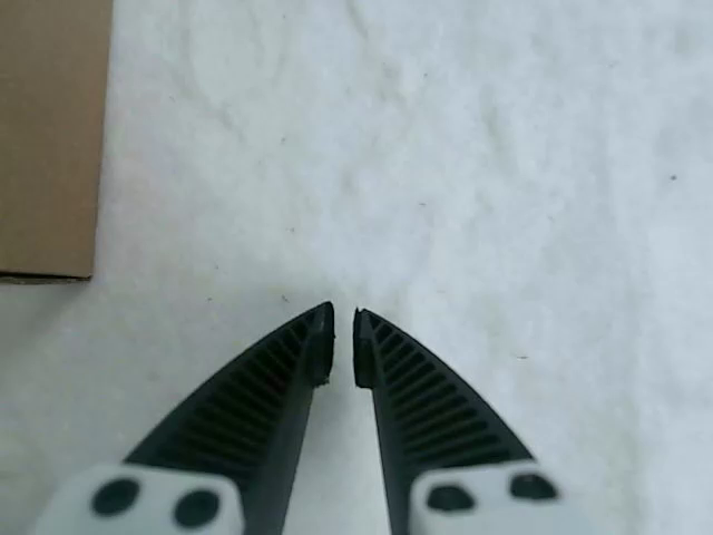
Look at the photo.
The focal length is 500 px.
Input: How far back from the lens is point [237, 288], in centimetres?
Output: About 17.4 centimetres
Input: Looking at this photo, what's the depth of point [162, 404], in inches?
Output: About 6.7 inches
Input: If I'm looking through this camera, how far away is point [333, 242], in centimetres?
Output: About 17.5 centimetres
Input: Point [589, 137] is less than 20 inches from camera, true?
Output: Yes
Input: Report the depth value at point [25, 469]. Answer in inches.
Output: About 6.6 inches
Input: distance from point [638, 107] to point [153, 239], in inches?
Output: About 7.1 inches
